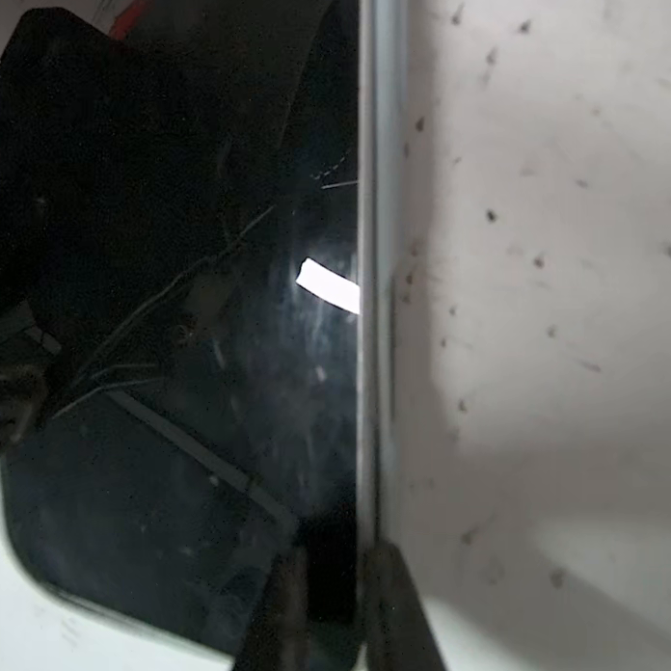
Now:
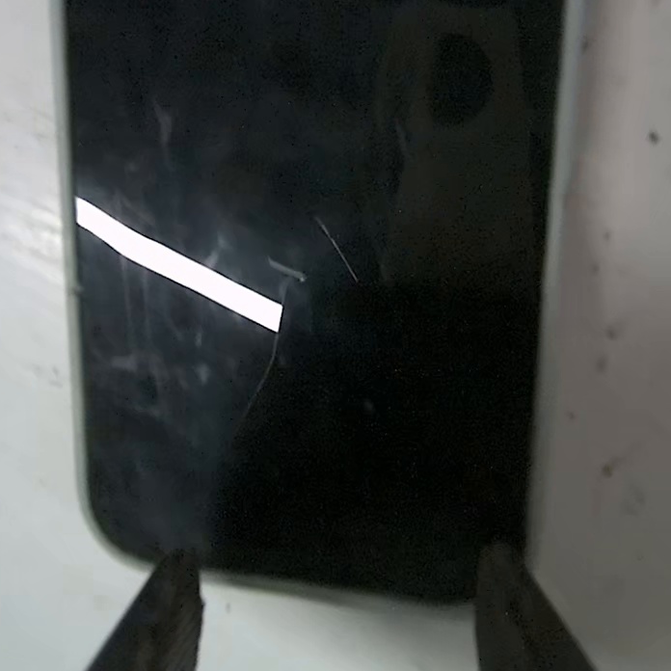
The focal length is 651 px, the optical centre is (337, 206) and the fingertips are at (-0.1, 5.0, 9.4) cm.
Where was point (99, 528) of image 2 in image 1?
[17, 554]
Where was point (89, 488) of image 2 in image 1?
[5, 516]
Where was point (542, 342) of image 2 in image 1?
[379, 416]
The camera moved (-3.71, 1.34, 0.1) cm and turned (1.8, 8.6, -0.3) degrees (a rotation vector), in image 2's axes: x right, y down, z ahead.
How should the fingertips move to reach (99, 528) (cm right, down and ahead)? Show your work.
In image 1: (17, 554)
Lens distortion: small
Corrected for the turn = (17, 554) rotated by (-1.8, -8.6, 0.3) degrees = (-125, 613)
Shift in x = -125 - 99 = -224 px
Pixels from centre = -125 - 337 = -462 px
Depth = (focal length * move right - pixels from centre * move ahead) / shift = (651 * (-3.71) - (-462) * 0.1) / (-224) = (-2415.21 - (-46.2)) / (-224) = -2369.01 / (-224) = 10.6 cm
Right of the camera ≈ -3.9 cm
Down from the camera ≈ 4.9 cm
Offset = (right, down, depth) - fingertips = (-3.9, 4.9, 10.6) - (-0.1, 5.0, 9.4) = (-3.8, -0.1, 1.2) cm
Is that point where the fingertips would close? maybe
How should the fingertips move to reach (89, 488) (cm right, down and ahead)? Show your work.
In image 1: (5, 516)
Lens distortion: small
Corrected for the turn = (5, 516) rotated by (-1.8, -8.6, 0.3) degrees = (-139, 571)
Shift in x = -139 - 89 = -228 px
Pixels from centre = -139 - 337 = -476 px
Depth = (focal length * move right - pixels from centre * move ahead) / shift = (651 * (-3.71) - (-476) * 0.1) / (-228) = (-2415.21 - (-47.6)) / (-228) = -2367.61 / (-228) = 10.4 cm
Right of the camera ≈ -4.0 cm
Down from the camera ≈ 4.2 cm
Offset = (right, down, depth) - fingertips = (-4.0, 4.2, 10.4) - (-0.1, 5.0, 9.4) = (-3.9, -0.8, 1.0) cm
Is that point where the fingertips would close? maybe
